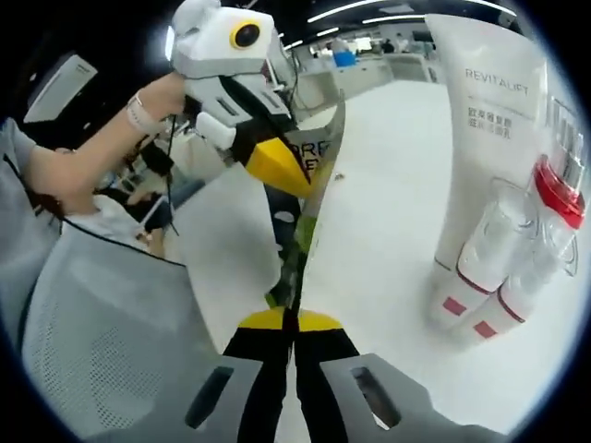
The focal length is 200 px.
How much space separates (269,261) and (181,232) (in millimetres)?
240

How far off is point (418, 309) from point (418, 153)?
0.25 metres

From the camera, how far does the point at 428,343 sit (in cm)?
10.3

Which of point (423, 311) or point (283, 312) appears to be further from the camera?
point (423, 311)

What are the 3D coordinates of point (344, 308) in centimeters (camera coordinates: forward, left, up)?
(15.4, -4.5, -7.5)

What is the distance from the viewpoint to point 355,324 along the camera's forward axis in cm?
14.1

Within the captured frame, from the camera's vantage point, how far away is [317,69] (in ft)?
8.00

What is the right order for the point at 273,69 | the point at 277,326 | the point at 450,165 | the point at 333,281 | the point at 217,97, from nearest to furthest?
the point at 277,326 < the point at 217,97 < the point at 333,281 < the point at 450,165 < the point at 273,69

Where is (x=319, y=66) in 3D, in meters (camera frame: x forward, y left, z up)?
(2.405, -0.430, 2.518)

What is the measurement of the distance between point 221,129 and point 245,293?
16.6cm

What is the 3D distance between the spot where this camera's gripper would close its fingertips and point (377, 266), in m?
0.08

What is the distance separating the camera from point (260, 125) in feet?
0.40

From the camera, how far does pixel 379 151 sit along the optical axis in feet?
0.98

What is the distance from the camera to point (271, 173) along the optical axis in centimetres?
12.4

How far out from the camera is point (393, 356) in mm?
109

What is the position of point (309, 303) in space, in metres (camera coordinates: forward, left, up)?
(0.170, -0.016, -0.074)

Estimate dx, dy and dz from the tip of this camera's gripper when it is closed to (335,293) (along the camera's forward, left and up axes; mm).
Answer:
(39, -28, -9)

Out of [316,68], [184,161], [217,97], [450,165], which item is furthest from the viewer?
[316,68]

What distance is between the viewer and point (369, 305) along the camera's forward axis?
0.15 m

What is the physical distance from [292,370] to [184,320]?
150mm

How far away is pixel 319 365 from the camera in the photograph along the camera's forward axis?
0.06 metres

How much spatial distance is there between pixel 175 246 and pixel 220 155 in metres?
1.63

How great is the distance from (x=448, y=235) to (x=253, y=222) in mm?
244

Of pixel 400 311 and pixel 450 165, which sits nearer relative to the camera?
pixel 400 311

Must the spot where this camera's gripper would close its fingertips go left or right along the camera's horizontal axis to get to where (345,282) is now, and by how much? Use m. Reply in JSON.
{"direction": "right", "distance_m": 0.038}

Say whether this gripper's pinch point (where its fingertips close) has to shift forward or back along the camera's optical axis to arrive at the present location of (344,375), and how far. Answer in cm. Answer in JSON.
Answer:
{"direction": "back", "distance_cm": 7.8}

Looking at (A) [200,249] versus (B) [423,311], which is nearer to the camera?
(B) [423,311]
